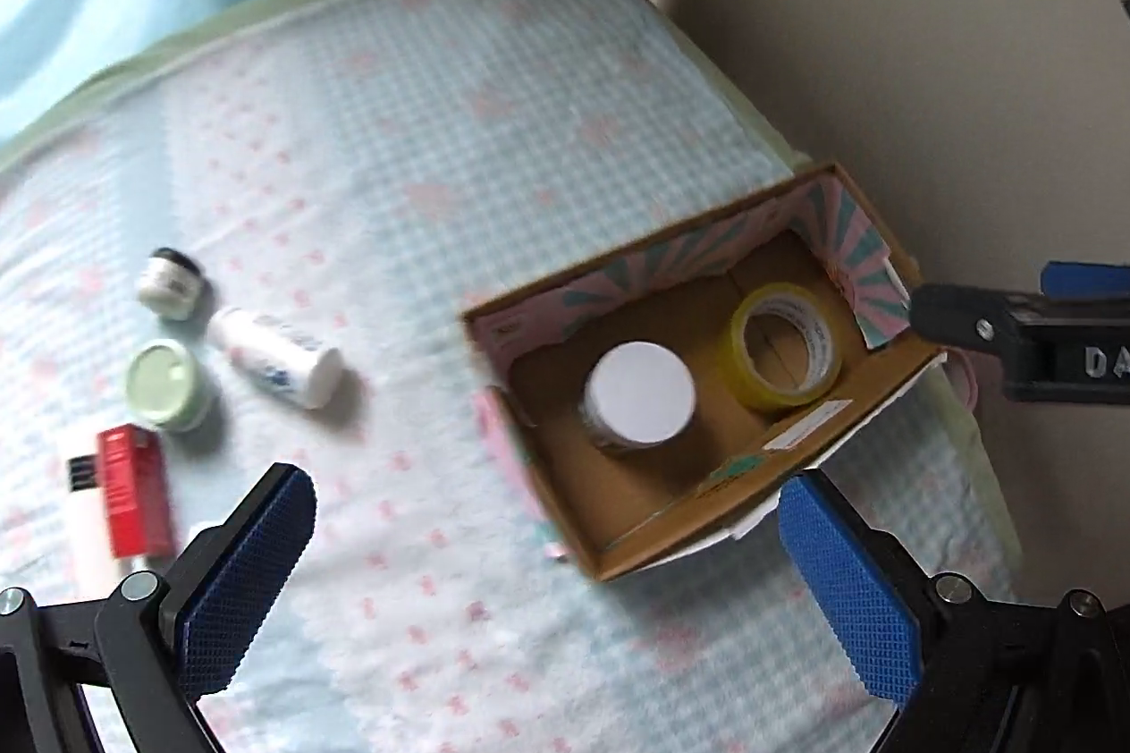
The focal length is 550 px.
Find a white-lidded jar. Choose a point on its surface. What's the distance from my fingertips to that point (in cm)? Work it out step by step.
Where the fingertips would meet: at (548, 459), depth: about 13.1 cm
White-lidded jar: at (640, 393), depth: about 35.1 cm
Ahead = object depth - fingertip depth = 35.1 - 13.1 = 22.0 cm
Right of the fingertips: about 5.9 cm
Down from the fingertips: about 1.5 cm
Total distance = sqrt(ahead^2 + right^2 + down^2) = sqrt(22.0^2 + 5.9^2 + 1.5^2) = 22.8 cm
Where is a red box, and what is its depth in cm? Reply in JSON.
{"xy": [132, 501], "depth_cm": 30.7}
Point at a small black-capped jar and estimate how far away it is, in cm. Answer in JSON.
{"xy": [168, 278], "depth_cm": 37.0}
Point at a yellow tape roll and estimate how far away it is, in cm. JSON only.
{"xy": [786, 349], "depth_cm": 42.7}
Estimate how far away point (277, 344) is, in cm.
36.2
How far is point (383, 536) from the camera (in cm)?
35.9
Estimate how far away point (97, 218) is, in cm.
42.8
